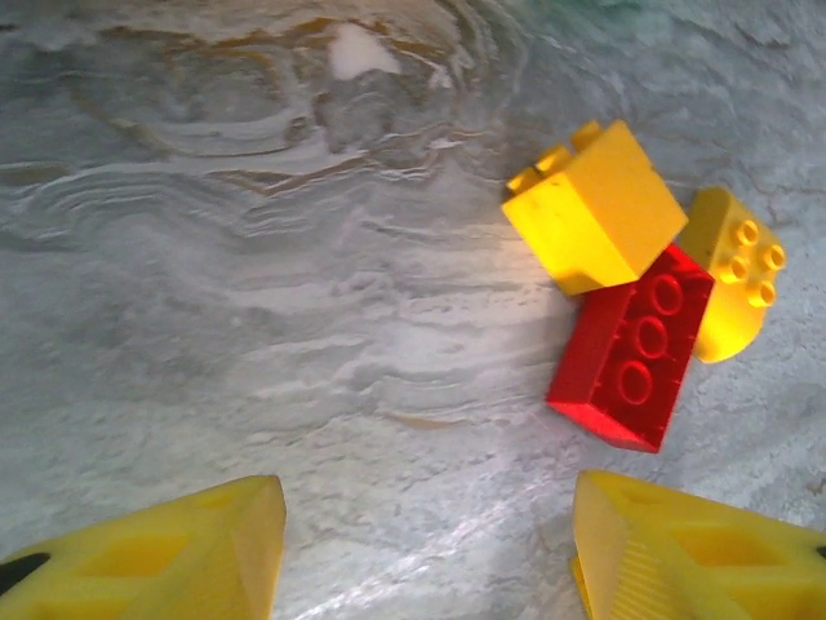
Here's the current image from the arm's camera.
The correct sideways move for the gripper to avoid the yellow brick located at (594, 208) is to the left.
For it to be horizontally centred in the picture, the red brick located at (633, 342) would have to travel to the left.
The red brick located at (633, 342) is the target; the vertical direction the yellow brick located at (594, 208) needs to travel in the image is down.
